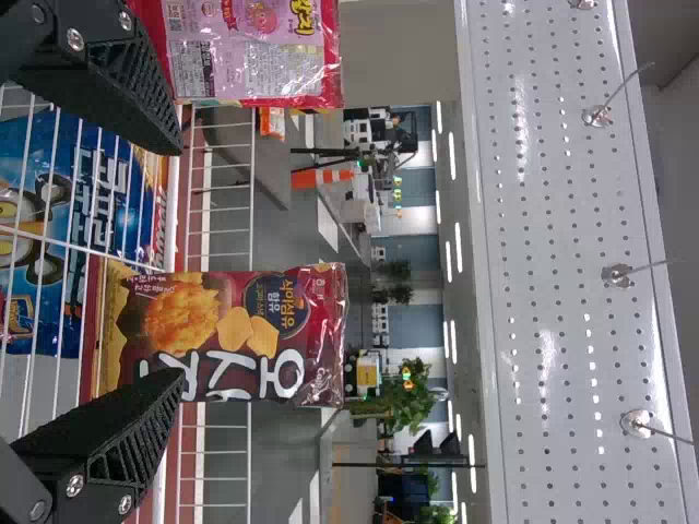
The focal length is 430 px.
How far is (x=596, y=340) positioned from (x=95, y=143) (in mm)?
555

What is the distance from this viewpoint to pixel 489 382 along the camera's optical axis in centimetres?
42.9

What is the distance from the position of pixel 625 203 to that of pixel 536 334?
0.170m

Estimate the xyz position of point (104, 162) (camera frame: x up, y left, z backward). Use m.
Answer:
(0.103, 0.264, -0.451)

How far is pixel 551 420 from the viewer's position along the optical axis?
1.384ft

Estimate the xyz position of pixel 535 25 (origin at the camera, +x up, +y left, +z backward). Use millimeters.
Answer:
(270, -209, -491)

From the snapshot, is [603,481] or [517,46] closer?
[603,481]

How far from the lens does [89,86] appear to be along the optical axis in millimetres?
112

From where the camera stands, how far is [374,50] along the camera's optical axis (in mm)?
2010

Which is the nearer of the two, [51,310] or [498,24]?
[51,310]

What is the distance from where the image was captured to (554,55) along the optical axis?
483 millimetres

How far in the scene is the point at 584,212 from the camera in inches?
17.79

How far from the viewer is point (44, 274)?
42.1cm

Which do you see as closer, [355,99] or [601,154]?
[601,154]

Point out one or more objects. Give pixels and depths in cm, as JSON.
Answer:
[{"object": "dark red bag", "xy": [224, 332], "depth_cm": 39.8}, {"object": "perforated white panel", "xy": [557, 262], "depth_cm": 44.5}]

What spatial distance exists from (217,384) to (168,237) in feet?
0.626

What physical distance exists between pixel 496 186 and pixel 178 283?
0.337 m

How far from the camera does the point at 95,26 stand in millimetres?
104
